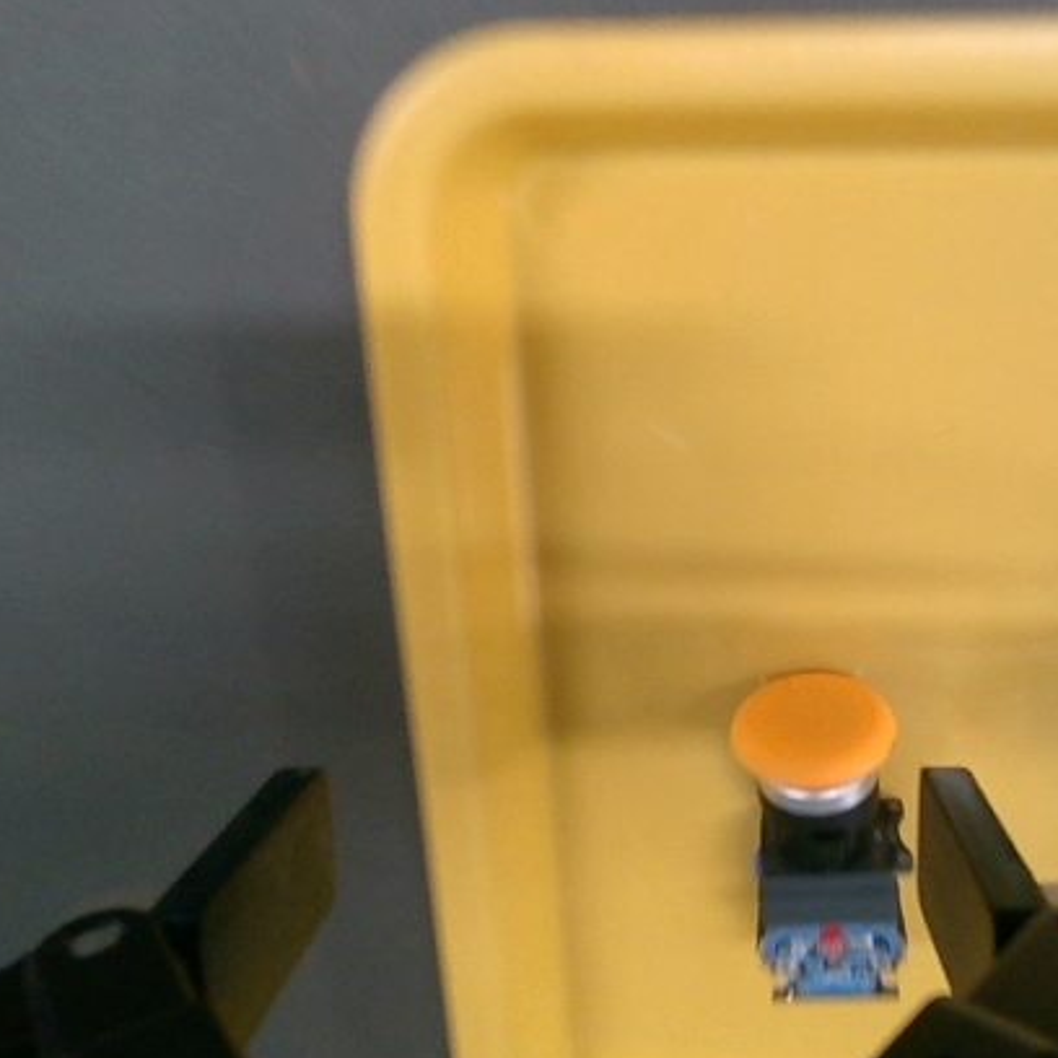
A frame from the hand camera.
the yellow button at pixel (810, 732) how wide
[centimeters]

Approximately 4 cm.

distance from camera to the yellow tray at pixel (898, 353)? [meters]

Its depth is about 0.23 m.

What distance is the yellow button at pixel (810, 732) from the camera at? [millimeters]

The depth is 239 mm.

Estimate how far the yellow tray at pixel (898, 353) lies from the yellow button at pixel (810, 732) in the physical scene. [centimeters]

9 cm

